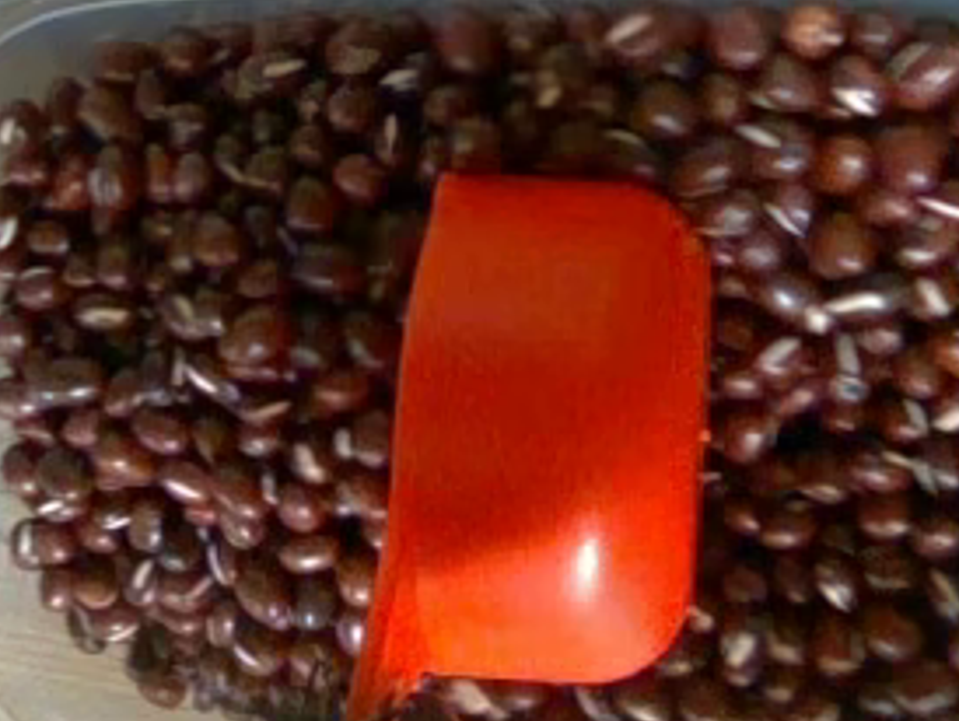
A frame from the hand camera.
I'm wondering whether the scoop is less wide than 6cm. True or false? true
